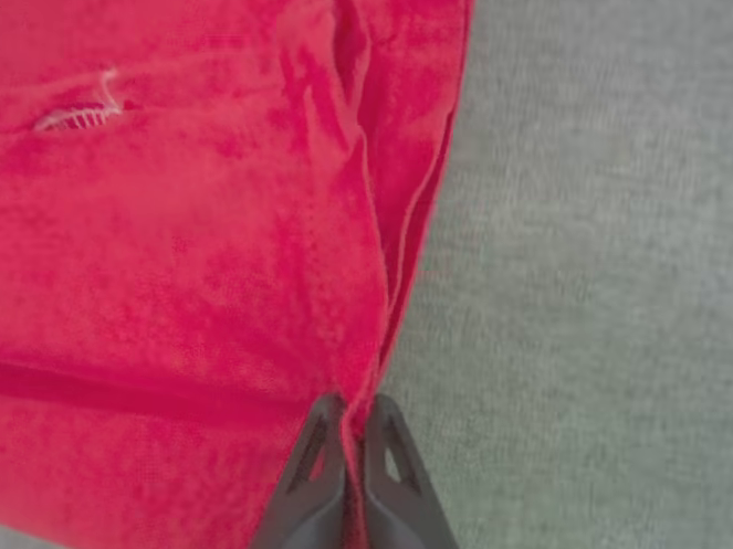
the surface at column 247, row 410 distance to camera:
13 centimetres
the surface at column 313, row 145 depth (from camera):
13 centimetres
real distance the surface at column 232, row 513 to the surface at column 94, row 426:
4 centimetres
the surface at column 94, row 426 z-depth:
14 centimetres
